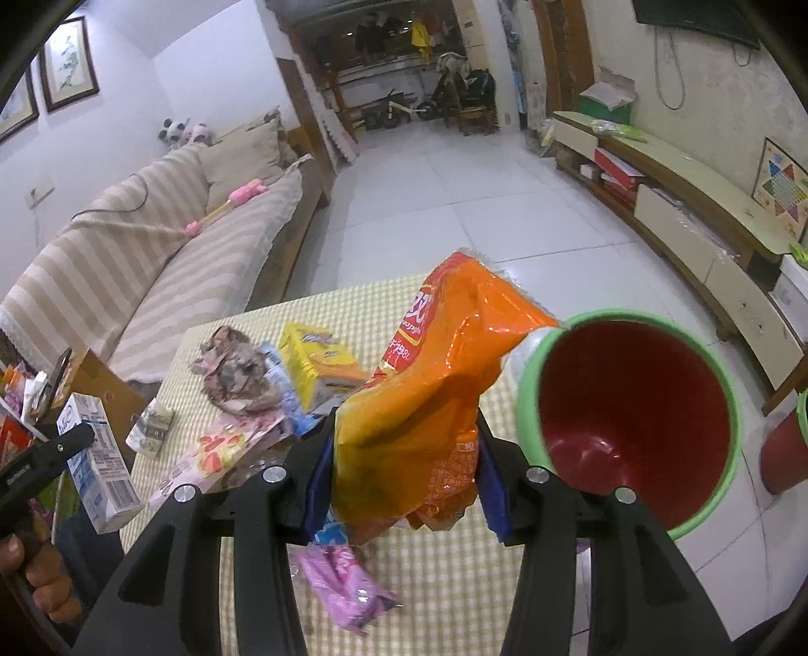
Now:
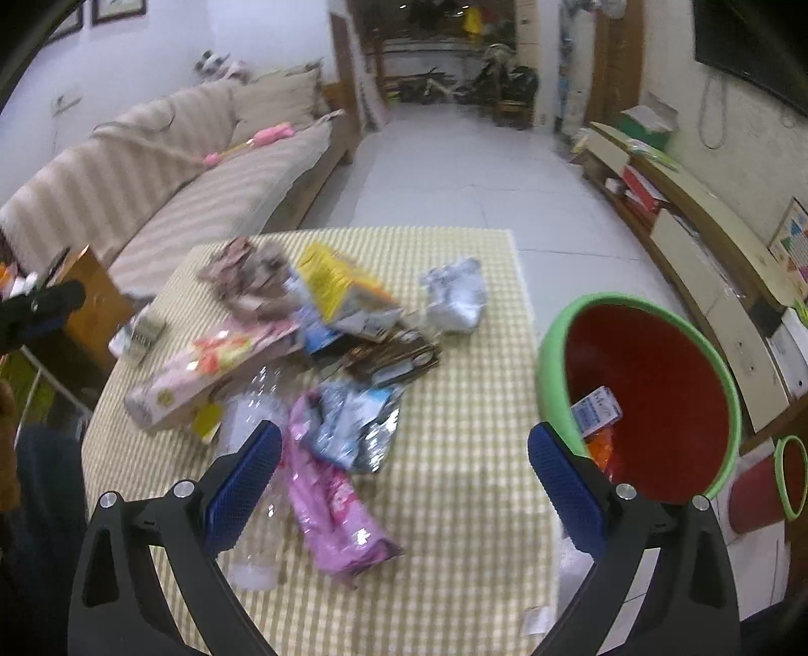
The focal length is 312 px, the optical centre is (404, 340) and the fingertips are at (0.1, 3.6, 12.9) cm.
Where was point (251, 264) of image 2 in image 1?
[228, 370]
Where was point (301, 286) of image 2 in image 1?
[282, 371]
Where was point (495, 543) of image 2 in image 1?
[490, 585]
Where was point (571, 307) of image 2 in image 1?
[544, 344]
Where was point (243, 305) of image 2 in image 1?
[230, 407]
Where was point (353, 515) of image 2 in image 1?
[353, 577]
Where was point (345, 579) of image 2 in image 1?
[355, 629]
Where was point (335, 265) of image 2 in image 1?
[304, 354]
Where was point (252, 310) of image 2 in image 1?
[239, 411]
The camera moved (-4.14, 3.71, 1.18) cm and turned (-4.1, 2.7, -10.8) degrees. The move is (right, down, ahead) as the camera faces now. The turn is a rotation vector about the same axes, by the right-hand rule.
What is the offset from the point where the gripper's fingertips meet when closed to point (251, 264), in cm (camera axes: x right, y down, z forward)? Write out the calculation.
Match in image 1: (228, 370)
Lens distortion: too large to triangulate
Depth by eye ≈ 20.6 cm
Right of the camera ≈ -11.3 cm
Down from the camera ≈ -5.7 cm
From the fingertips = (right, down, depth) - fingertips = (-11.3, -5.7, 20.6) - (0.1, 3.6, 12.9) = (-11.4, -9.3, 7.7) cm
Is that point where the fingertips would close? no
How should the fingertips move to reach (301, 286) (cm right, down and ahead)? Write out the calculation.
Match in image 1: (282, 371)
Lens distortion: too large to triangulate
Depth by eye ≈ 29.3 cm
Right of the camera ≈ -10.2 cm
Down from the camera ≈ -5.4 cm
From the fingertips = (right, down, depth) - fingertips = (-10.2, -5.4, 29.3) - (0.1, 3.6, 12.9) = (-10.3, -9.0, 16.4) cm
Is that point where the fingertips would close? no
